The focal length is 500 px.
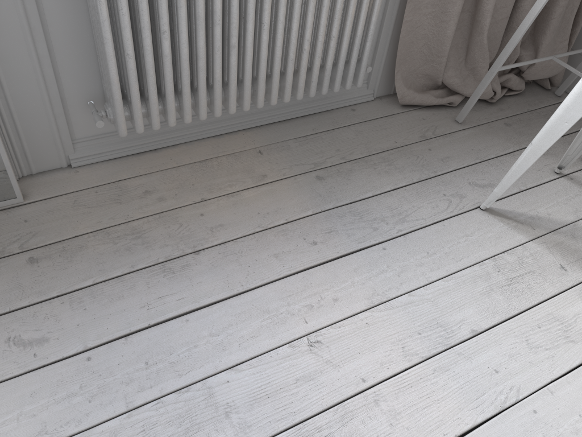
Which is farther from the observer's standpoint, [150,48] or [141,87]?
[141,87]

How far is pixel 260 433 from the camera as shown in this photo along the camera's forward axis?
1.03 m

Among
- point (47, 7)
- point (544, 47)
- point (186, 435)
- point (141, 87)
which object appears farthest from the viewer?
point (544, 47)

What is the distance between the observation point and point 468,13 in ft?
5.79

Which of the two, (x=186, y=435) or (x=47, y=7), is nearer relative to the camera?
(x=186, y=435)

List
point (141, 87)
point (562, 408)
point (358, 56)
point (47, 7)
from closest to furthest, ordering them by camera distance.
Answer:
point (562, 408), point (47, 7), point (141, 87), point (358, 56)

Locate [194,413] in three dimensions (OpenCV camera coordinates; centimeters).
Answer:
(-20, 41, 104)

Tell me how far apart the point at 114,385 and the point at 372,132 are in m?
1.19

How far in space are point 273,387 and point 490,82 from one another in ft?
4.70

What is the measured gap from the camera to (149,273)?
127cm

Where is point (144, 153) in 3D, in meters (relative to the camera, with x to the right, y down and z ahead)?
(-0.46, -0.20, 1.60)

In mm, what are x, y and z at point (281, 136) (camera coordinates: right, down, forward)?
(-32, -275, 1734)

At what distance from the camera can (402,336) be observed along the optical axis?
1222 millimetres

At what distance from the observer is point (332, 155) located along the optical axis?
1.69 meters

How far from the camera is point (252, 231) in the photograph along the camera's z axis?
4.63ft

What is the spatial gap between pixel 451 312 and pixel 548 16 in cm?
125

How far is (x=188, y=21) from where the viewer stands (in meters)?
1.36

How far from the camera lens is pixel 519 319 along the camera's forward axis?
129cm

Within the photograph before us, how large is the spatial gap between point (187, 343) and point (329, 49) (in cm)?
98

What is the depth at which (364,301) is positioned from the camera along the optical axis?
1.28 meters

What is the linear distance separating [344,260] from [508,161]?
0.80 metres

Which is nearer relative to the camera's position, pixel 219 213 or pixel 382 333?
pixel 382 333

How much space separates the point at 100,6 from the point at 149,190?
52 centimetres
